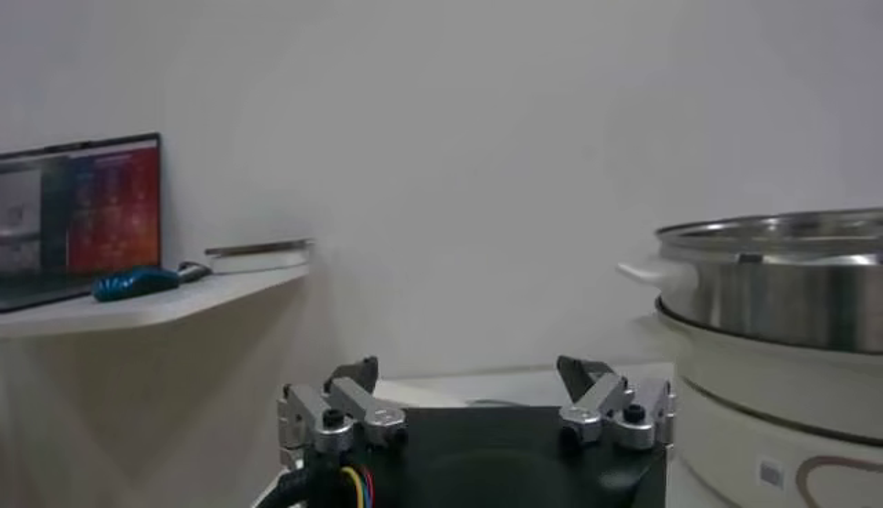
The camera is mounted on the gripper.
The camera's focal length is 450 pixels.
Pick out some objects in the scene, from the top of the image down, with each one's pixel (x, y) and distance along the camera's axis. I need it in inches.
laptop: [72, 216]; 28.3 in
stainless steel steamer pot: [813, 279]; 11.0 in
white electric cooker: [776, 322]; 11.7 in

